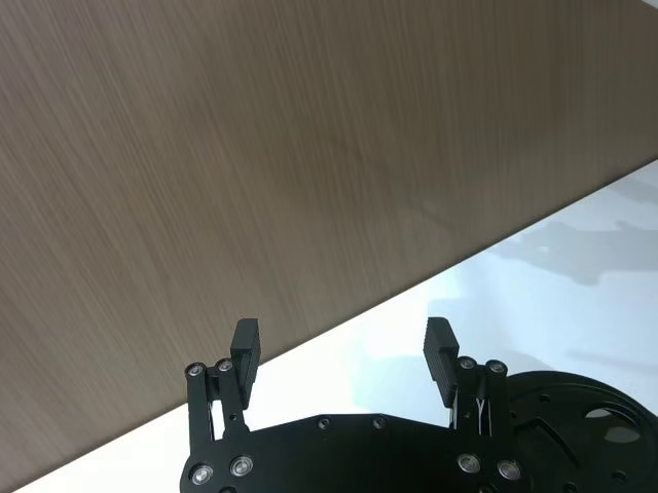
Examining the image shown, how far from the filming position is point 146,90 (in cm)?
30.3

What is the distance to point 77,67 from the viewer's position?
28.1 cm

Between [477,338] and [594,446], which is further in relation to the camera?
[477,338]

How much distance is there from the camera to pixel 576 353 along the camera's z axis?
1.057 ft

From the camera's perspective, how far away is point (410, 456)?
0.119 m

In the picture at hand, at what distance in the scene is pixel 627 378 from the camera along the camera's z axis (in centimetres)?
29.0

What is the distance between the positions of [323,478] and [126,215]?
27.8 cm

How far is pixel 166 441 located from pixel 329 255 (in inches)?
8.99

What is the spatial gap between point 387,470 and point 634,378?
0.268 meters

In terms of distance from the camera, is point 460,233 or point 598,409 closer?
point 598,409

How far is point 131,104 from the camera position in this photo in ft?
0.988

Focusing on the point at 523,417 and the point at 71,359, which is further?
the point at 71,359

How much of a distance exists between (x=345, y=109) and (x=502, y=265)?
9.82 inches

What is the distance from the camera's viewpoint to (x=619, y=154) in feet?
1.810

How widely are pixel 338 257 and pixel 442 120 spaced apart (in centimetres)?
17.8

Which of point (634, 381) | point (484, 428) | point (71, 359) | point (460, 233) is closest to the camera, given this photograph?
point (484, 428)

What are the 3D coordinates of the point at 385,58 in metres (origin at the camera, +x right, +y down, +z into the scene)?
(0.052, -0.175, 0.370)

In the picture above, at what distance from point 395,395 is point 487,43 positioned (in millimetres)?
356

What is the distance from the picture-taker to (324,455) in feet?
0.401

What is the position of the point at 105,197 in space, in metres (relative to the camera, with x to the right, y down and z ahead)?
(-0.173, -0.039, 0.313)

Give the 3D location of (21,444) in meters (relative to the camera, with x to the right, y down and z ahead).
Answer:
(-0.262, 0.167, 0.342)

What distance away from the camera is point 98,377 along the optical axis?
0.352 meters

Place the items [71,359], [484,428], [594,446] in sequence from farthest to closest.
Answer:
[71,359], [594,446], [484,428]
